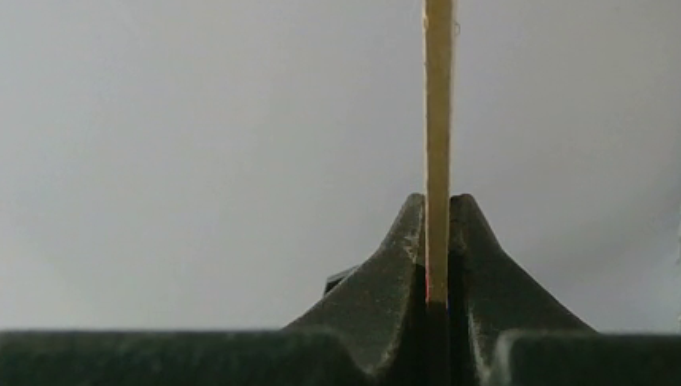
Q1. Please compute the straight-line distance between the surface at (645, 102) and the surface at (218, 42). In cm, please. Number only.
A1. 43.0

Q2. The surface at (567, 315) closer than the surface at (218, 42)?
A2. Yes

Q3. Depth-wise, which is further back, the surface at (88, 243) or the surface at (443, 262)?
A3. surface at (88, 243)

Q4. Measure how far the surface at (88, 243) and the surface at (443, 262) are from each other. In cm, please. Number only.
A4. 72.3

Q5. The surface at (578, 77) is how far from the camera? In cm, please. Number only.
A5. 66.2

Q6. Estimate depth: the surface at (645, 102). In cm, please. Number only.
A6. 67.1

Q7. Tell me the distance from the viewpoint to the surface at (289, 32). In cm, please. Number only.
A7. 65.6

